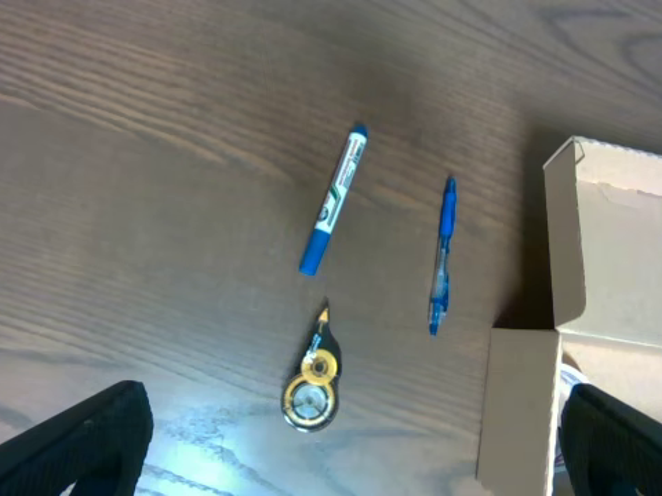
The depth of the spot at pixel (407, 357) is 386 millimetres.
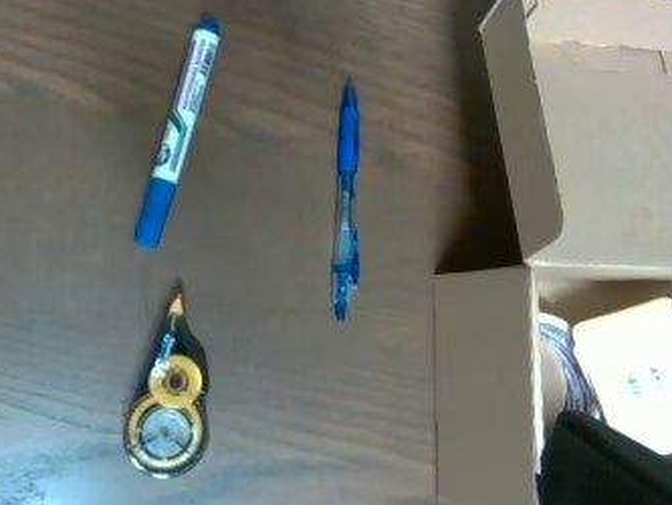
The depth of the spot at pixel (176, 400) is 355 millimetres.
